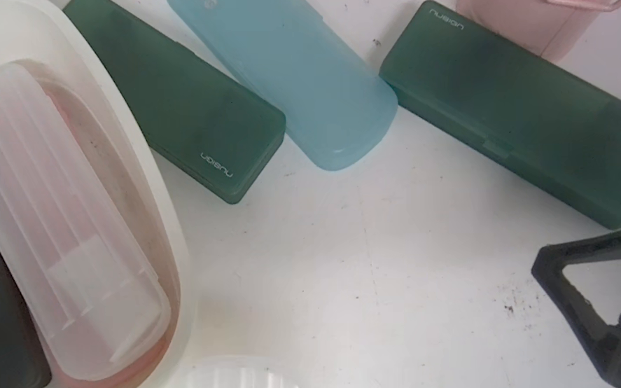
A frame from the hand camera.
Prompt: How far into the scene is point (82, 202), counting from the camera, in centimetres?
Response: 28.6 centimetres

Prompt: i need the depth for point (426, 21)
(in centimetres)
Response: 37.6 centimetres

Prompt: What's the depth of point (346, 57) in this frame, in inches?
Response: 14.6 inches

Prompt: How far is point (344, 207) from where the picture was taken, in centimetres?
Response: 34.4 centimetres

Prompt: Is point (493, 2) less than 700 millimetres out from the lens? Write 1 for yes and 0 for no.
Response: 1

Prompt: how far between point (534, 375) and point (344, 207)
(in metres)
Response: 0.159 metres

